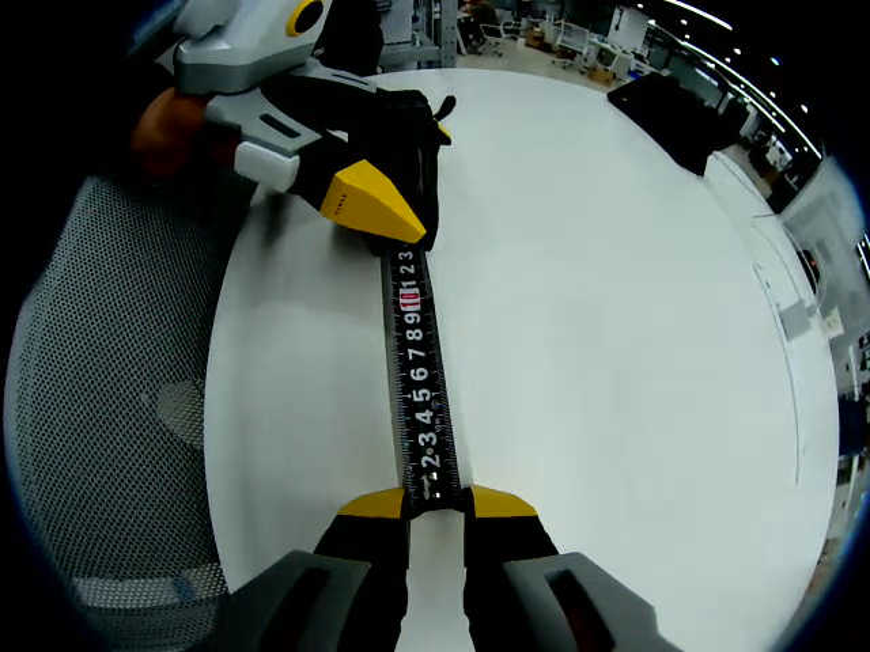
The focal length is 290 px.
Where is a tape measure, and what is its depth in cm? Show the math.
Pixel: (418, 386)
Endpoints: (390, 384), (443, 376)
Size in pixels = √((443 - 390)² + (384 - 376)²) = 54 px
Actual size ≈ 2.3 cm
Distance = focal length · actual size / size in pixels = 290 · 2.3 / 54 = 12.4 cm
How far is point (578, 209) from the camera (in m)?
0.18
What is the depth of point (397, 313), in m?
0.13
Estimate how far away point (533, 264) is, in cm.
16.5
